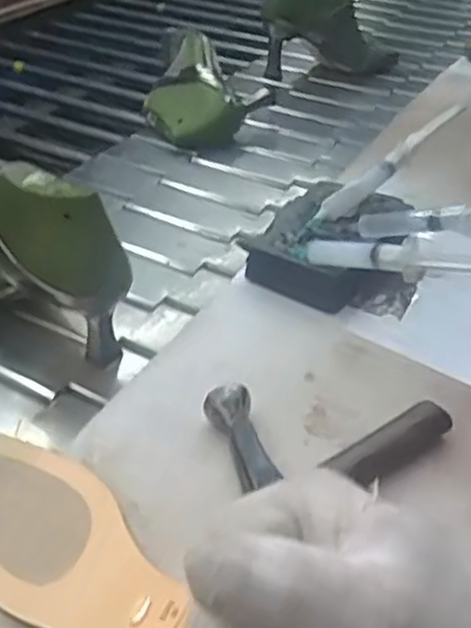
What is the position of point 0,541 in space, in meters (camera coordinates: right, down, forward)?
(-0.117, 0.114, 0.364)

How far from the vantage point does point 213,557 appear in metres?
0.22

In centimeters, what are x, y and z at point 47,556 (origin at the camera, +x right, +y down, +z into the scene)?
(-9.3, 11.9, 35.9)

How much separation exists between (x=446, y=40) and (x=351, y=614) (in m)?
1.19

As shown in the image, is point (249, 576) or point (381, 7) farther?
point (381, 7)

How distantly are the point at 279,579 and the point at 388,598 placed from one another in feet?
0.12

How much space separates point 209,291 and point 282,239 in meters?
0.12

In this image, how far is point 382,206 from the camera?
0.59 meters

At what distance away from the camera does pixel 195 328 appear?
51.0cm

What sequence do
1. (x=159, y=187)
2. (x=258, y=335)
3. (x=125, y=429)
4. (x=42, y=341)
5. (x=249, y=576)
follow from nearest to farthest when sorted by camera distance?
1. (x=249, y=576)
2. (x=125, y=429)
3. (x=258, y=335)
4. (x=42, y=341)
5. (x=159, y=187)

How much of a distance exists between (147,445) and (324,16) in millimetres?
776

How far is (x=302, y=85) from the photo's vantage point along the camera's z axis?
1040 millimetres

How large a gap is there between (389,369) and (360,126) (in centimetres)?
53.1

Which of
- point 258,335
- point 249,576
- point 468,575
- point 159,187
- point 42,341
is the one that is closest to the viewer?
point 249,576

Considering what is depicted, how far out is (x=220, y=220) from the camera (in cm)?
74.1

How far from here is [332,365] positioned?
1.590ft

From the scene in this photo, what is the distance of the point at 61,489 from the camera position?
0.39m

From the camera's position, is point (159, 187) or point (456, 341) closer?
point (456, 341)

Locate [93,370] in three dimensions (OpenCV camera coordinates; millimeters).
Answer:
(-112, 44, 575)

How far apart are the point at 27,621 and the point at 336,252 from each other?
30.2cm

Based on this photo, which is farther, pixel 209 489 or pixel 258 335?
pixel 258 335

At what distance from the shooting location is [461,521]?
38.2 cm

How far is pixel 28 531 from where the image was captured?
370 mm
